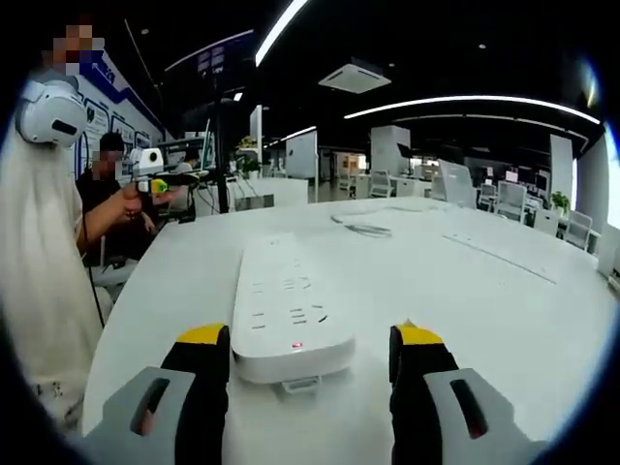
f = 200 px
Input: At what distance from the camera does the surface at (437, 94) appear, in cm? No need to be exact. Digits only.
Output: 273
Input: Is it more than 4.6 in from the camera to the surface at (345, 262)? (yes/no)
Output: Yes
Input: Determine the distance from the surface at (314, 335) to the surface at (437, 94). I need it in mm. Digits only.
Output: 4661
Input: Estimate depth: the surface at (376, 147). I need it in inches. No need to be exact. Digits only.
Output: 230
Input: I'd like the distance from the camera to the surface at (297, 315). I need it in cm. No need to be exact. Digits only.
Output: 12
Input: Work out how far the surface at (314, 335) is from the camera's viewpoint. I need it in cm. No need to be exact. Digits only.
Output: 10
